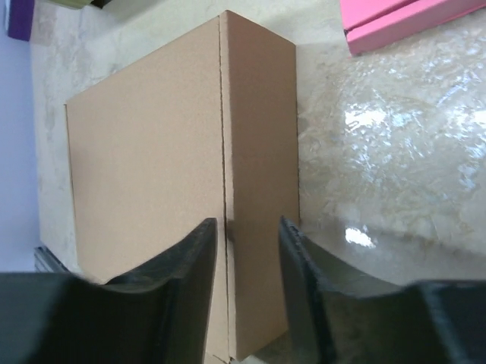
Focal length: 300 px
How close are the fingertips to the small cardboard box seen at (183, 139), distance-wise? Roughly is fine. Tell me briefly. About 63 millimetres straight-line.
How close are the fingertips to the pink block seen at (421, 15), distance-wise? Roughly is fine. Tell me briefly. About 118 millimetres straight-line.
